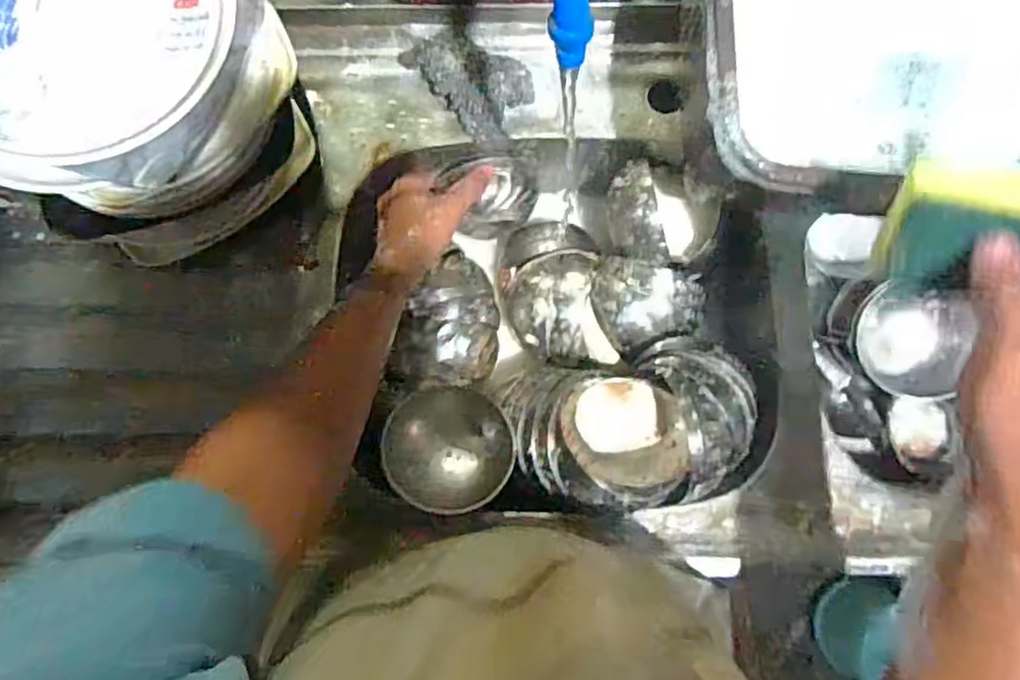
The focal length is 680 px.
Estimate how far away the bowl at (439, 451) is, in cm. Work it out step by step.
Endpoints: (379, 451), (515, 451)
Physical span ≈ 11.7 cm
Span in the image = 515 − 379 = 136 px
Distance = focal length × physical span / span in the image = 680 × 11.7 / 136 = 58.5 cm
